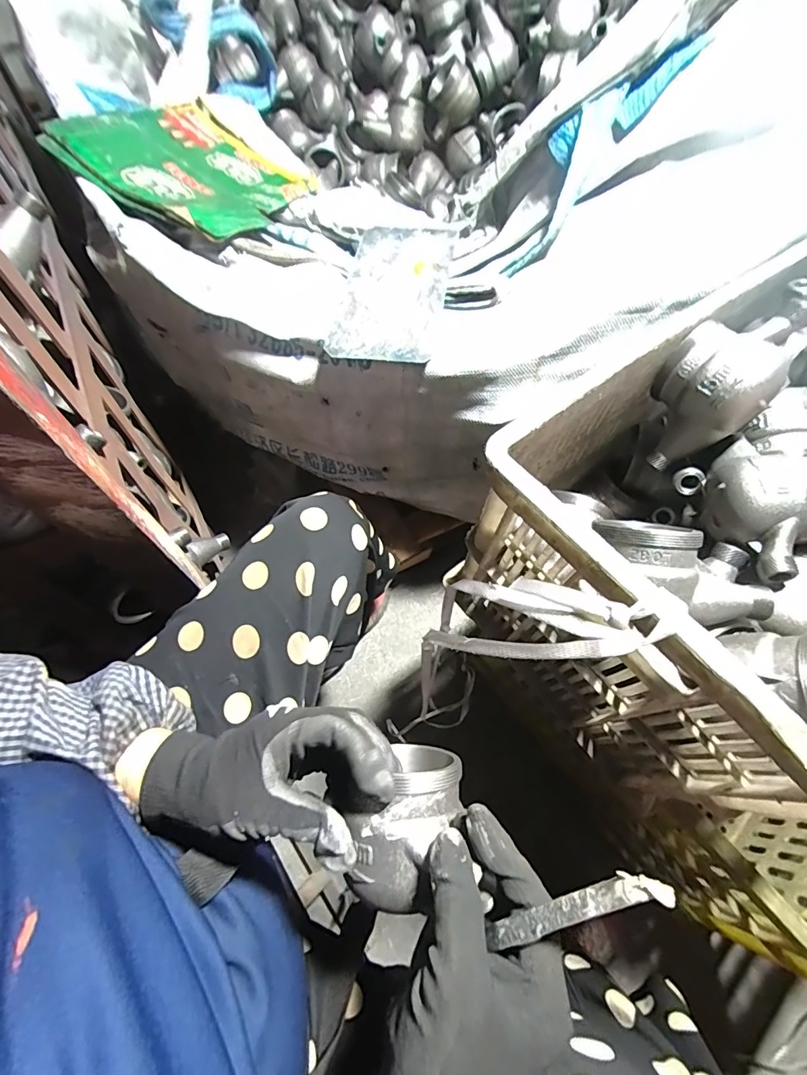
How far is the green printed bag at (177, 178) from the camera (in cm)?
63.2
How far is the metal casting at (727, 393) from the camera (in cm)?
40.7
